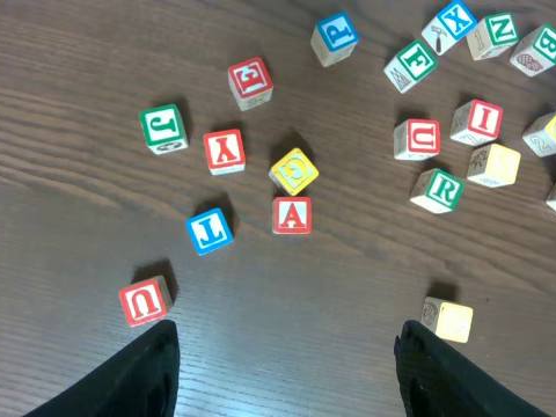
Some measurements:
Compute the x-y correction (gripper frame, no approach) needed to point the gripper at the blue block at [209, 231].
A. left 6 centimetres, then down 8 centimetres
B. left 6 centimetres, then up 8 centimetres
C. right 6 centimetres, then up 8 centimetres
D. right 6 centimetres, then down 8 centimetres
A
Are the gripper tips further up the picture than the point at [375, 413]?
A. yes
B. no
A
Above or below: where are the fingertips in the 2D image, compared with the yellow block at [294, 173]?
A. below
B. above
A
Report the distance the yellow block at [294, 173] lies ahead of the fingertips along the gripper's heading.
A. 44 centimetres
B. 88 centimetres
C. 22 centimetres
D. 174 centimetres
C
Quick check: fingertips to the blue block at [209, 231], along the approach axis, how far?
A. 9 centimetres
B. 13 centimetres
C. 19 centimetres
C
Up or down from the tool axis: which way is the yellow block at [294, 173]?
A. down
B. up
A
